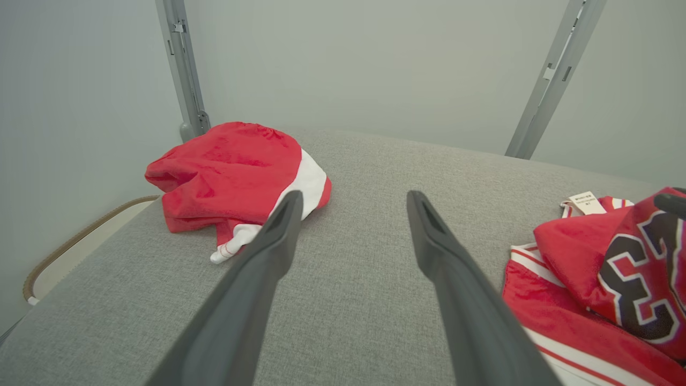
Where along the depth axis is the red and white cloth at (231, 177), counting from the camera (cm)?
26.8 cm
